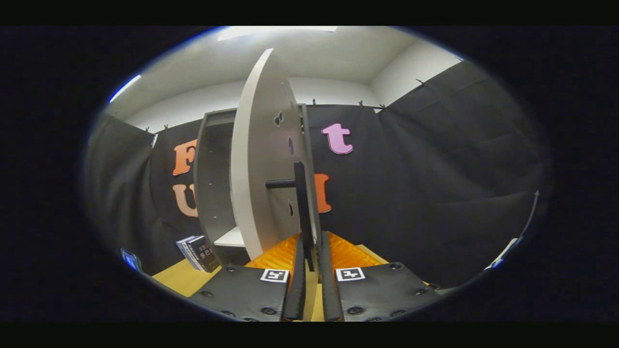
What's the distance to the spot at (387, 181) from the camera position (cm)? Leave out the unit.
106.0
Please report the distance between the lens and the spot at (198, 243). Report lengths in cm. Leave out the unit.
57.4
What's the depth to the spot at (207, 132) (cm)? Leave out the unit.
51.0
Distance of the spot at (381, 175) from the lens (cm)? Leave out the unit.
106.4
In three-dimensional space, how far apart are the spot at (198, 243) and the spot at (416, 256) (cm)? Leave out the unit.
135.6
